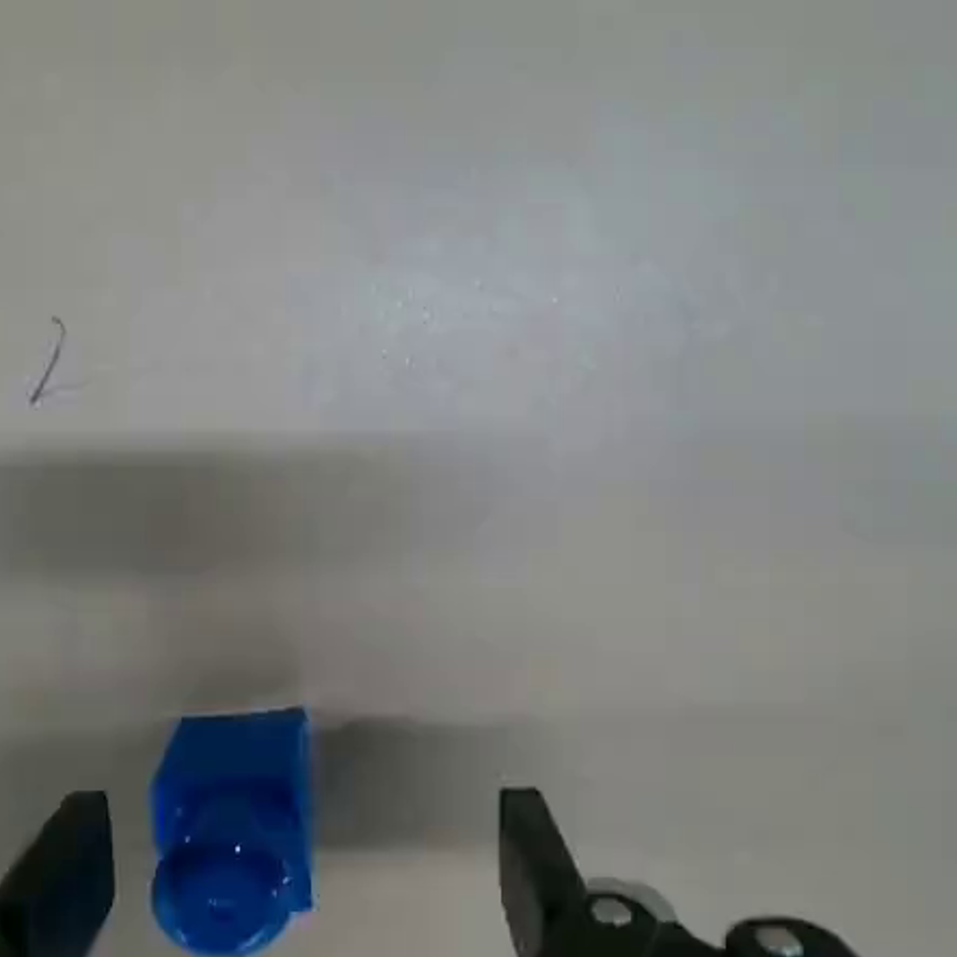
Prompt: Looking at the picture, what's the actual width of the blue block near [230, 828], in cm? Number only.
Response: 3.0

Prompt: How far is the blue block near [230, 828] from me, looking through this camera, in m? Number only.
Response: 0.150

